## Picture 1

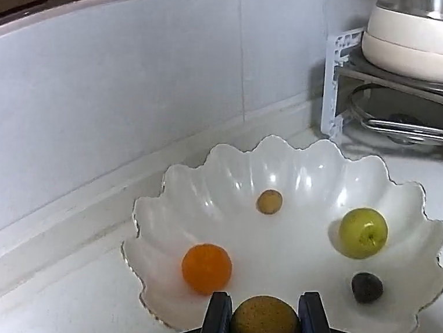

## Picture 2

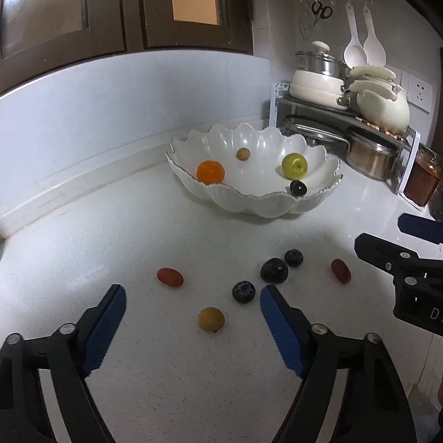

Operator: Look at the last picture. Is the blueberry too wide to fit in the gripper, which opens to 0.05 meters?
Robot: no
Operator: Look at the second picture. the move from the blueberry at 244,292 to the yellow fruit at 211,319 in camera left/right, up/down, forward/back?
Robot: left 0.032 meters, down 0.017 meters, back 0.022 meters
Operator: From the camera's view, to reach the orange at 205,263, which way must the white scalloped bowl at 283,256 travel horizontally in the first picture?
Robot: left
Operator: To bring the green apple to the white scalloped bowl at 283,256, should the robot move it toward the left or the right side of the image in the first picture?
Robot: left
